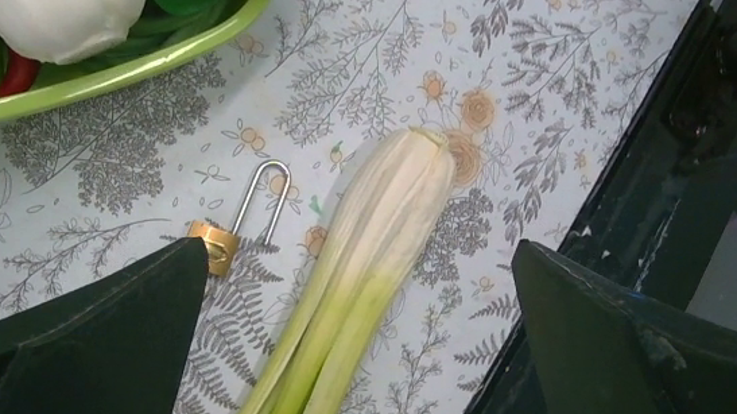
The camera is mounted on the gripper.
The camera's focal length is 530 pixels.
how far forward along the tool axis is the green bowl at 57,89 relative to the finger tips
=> 99 millimeters.
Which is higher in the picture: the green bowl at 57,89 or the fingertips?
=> The green bowl at 57,89.
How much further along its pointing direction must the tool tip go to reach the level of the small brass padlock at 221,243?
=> 93 millimeters.
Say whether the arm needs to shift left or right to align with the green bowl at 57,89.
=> Left.
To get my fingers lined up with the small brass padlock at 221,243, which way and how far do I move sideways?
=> Left: 84 millimeters.
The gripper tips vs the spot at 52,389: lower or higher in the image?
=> Higher.
